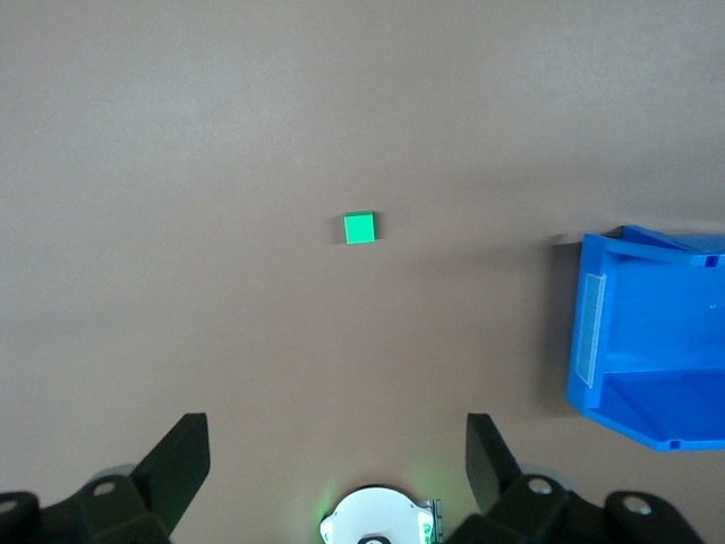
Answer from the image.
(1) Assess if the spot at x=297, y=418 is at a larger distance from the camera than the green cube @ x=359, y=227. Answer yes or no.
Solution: Yes.
